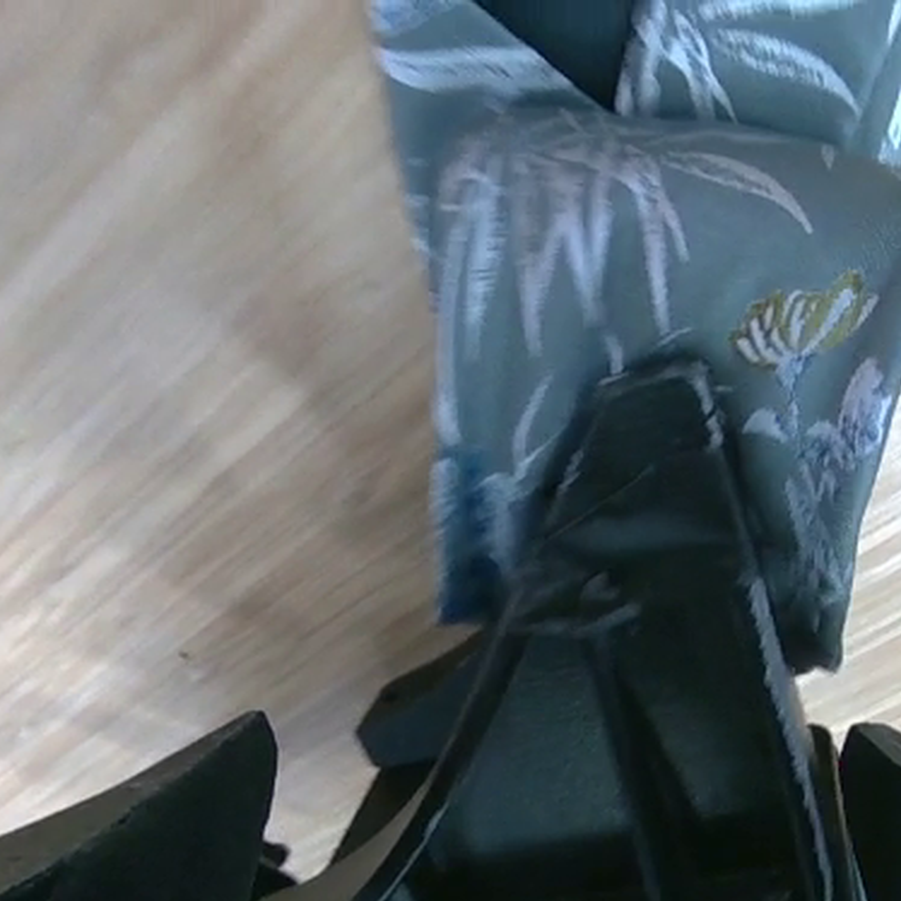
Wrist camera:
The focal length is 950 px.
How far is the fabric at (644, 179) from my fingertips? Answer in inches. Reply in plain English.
Right now, the fabric at (644, 179) is 3.0 inches from the gripper tips.
